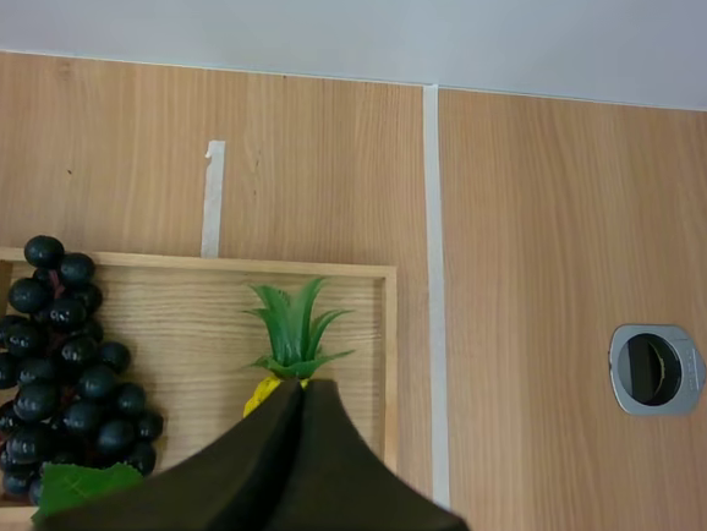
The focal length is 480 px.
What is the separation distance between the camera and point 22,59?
351 millimetres

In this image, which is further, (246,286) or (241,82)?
(241,82)

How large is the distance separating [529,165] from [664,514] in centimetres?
28.4

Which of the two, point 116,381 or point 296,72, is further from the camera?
point 296,72

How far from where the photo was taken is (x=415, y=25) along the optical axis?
0.315m

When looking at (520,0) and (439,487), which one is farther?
(439,487)

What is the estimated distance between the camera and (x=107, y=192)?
340 millimetres

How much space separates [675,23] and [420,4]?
0.171 metres

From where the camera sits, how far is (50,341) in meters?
0.283

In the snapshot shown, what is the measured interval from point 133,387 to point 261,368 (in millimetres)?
79

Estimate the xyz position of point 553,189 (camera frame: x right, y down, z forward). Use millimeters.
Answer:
(163, -62, 383)

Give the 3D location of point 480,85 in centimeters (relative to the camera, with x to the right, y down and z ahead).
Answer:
(10.3, -14.7, 38.4)

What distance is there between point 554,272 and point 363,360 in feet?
0.549

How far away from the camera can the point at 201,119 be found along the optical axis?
358 mm

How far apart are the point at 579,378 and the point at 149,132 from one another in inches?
14.64

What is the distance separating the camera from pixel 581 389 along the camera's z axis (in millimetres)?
355

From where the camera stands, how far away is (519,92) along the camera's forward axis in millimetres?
393

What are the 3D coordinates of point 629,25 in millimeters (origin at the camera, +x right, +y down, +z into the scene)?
(183, -160, 309)

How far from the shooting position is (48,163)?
1.113 ft

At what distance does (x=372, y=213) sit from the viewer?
0.361 m

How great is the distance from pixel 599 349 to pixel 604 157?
0.528ft
